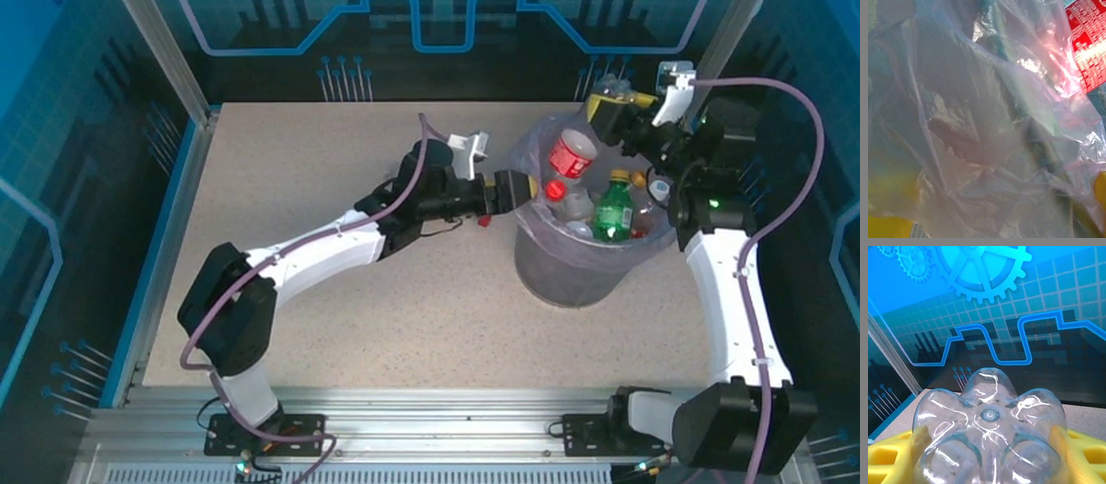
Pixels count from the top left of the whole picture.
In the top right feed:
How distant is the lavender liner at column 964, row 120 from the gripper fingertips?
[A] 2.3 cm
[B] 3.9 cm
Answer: [B]
